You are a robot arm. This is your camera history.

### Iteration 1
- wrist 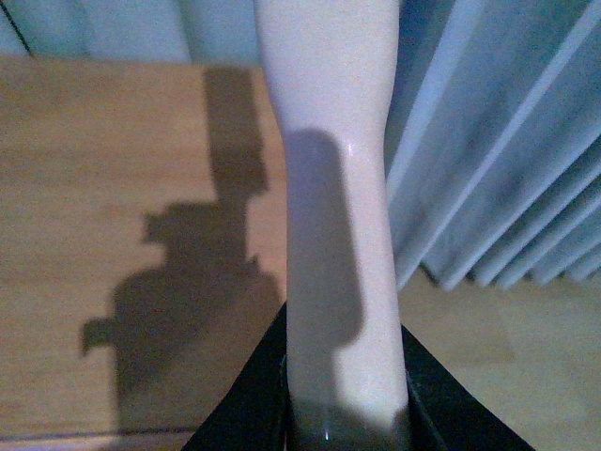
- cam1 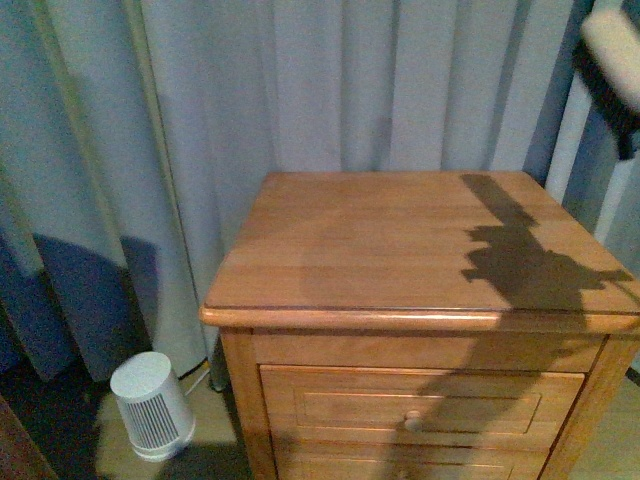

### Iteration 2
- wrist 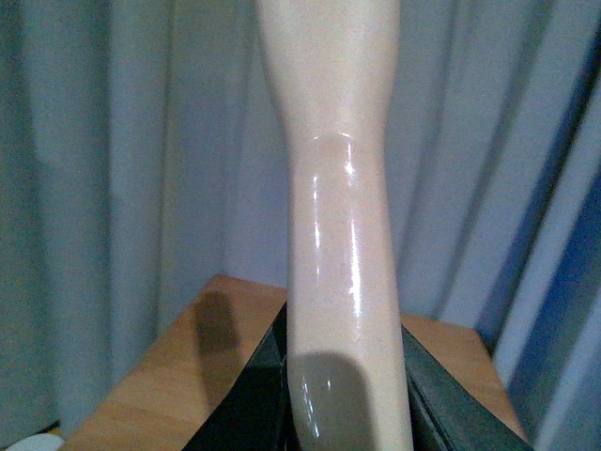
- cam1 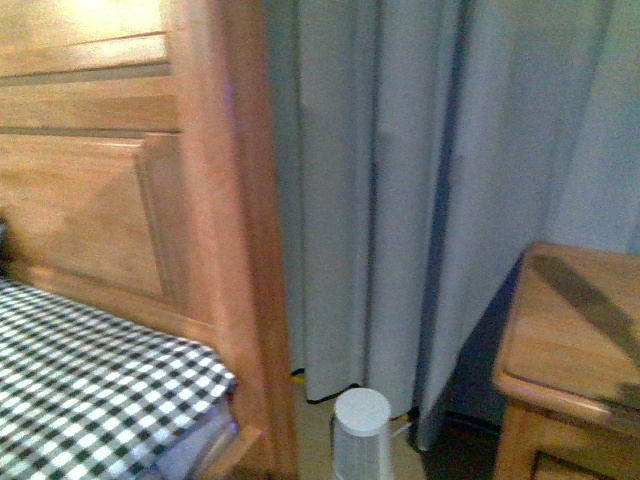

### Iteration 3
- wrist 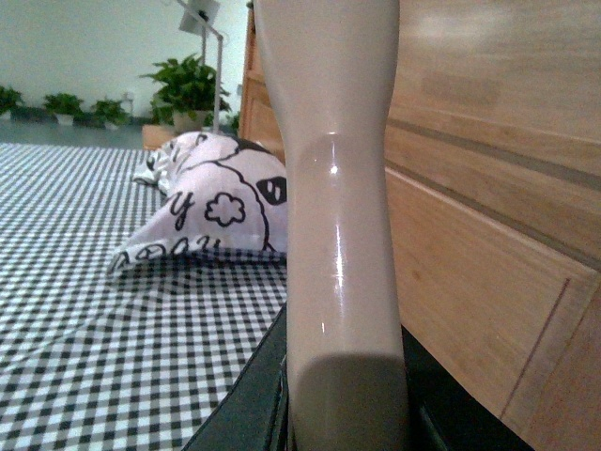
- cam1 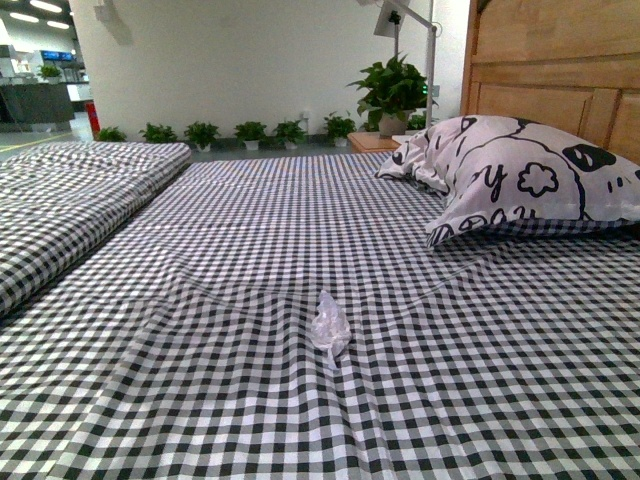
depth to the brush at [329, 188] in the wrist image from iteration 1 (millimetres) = 78
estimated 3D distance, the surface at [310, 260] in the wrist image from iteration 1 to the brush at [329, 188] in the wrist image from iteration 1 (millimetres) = 16
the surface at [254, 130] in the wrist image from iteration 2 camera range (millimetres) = 609
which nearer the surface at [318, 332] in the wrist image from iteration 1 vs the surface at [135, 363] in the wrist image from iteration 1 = surface at [318, 332] in the wrist image from iteration 1
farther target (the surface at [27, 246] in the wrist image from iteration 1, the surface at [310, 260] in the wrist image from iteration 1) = surface at [27, 246] in the wrist image from iteration 1
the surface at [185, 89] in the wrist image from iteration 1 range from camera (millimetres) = 445
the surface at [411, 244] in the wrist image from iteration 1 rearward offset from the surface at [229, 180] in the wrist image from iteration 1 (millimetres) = 371
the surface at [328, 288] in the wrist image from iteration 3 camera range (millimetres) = 73
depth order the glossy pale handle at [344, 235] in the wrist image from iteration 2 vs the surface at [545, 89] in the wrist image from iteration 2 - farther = surface at [545, 89] in the wrist image from iteration 2
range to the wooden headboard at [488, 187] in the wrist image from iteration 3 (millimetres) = 406
